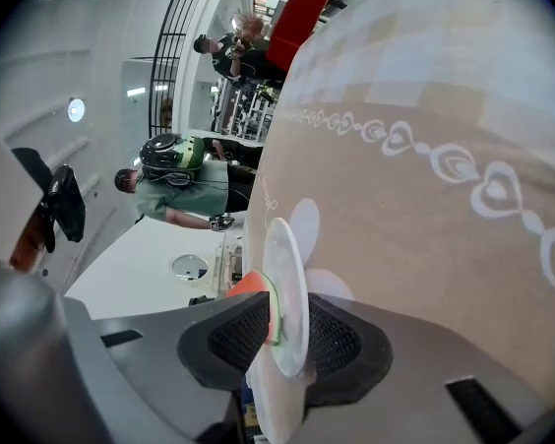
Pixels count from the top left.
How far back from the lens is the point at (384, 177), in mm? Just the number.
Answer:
64
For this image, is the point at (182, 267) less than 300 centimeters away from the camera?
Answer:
yes
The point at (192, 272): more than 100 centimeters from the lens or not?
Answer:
yes
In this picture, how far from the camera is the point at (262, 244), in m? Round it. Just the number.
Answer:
0.28
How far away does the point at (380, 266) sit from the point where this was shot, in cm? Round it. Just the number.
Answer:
6
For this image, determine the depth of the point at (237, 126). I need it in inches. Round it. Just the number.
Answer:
150
